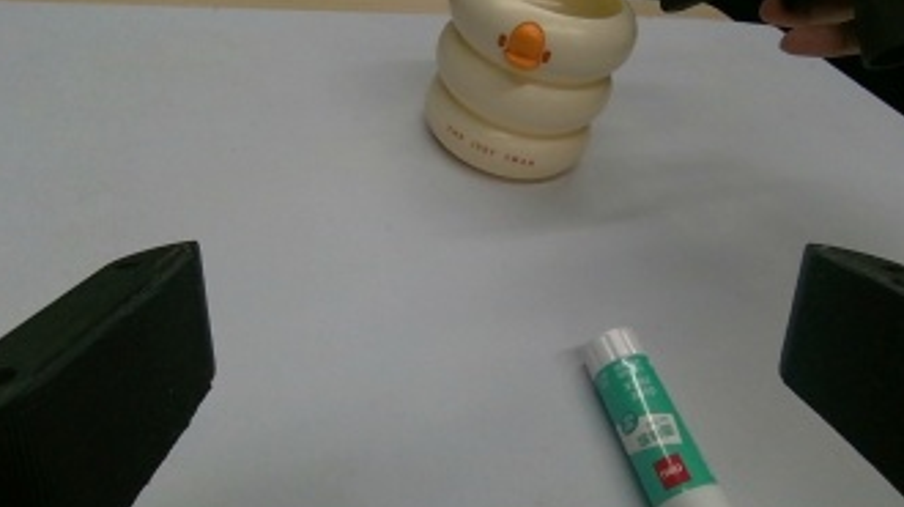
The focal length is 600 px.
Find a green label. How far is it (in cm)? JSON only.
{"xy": [661, 448], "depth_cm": 22.2}
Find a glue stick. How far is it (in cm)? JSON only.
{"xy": [678, 480], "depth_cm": 21.4}
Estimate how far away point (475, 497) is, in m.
0.216
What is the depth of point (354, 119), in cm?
35.5
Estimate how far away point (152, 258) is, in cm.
8.1
